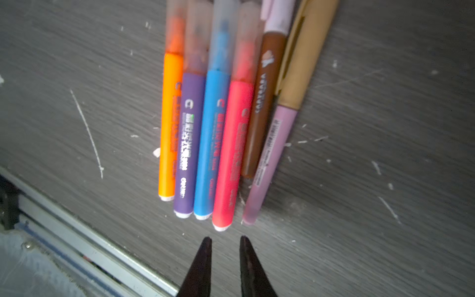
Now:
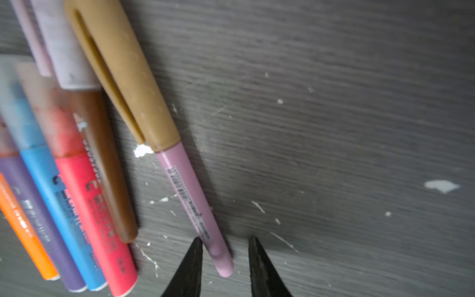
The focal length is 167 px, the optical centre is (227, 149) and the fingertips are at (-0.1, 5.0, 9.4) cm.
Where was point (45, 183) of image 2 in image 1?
[210, 103]
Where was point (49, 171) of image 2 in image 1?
[218, 93]
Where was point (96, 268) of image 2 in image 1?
[208, 196]
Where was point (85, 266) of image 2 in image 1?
[201, 192]
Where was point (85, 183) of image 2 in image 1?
[243, 109]
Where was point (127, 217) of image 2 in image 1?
[255, 152]
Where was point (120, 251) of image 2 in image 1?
[234, 183]
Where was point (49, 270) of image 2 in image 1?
[168, 188]
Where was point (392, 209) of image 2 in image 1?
out of view
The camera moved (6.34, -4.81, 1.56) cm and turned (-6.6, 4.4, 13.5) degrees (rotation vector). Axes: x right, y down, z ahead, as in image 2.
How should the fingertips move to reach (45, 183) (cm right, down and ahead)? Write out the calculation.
Same point in image 1: (210, 103)
Lens distortion: small
Without the rotation = (210, 103) rotated by (6.6, -4.4, -13.5) degrees = (183, 88)
Shift in x = 183 − 45 = 138 px
Pixels from centre = 183 − 227 = -44 px
Depth = (focal length × move right − pixels from centre × move ahead) / shift = (167 × 6.34 − (-44) × 1.56) / 138 = (1058.78 − (-68.64)) / 138 = 1127.42 / 138 = 8.2 cm
Right of the camera ≈ -9.0 cm
Down from the camera ≈ 1.5 cm
Offset = (right, down, depth) − fingertips = (-9.0, 1.5, 8.2) − (-0.1, 5.0, 9.4) = (-8.9, -3.5, -1.2) cm
Is that point where the fingertips would close? no
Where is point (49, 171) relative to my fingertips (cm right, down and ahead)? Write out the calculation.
Same point in image 1: (218, 93)
Lens distortion: small
Without the rotation = (218, 93) rotated by (6.6, -4.4, -13.5) degrees = (188, 76)
Shift in x = 188 − 49 = 139 px
Pixels from centre = 188 − 227 = -39 px
Depth = (focal length × move right − pixels from centre × move ahead) / shift = (167 × 6.34 − (-39) × 1.56) / 139 = (1058.78 − (-60.84)) / 139 = 1119.62 / 139 = 8.1 cm
Right of the camera = (x − centre x) × depth / focal length = (49 − 227) × 8.1 / 167 = -8.6 cm
Down from the camera = (y − centre y) × depth / focal length = (171 − 149) × 8.1 / 167 = 1.1 cm
Offset = (right, down, depth) − fingertips = (-8.6, 1.1, 8.1) − (-0.1, 5.0, 9.4) = (-8.5, -3.9, -1.3) cm
Is that point where the fingertips would close? no
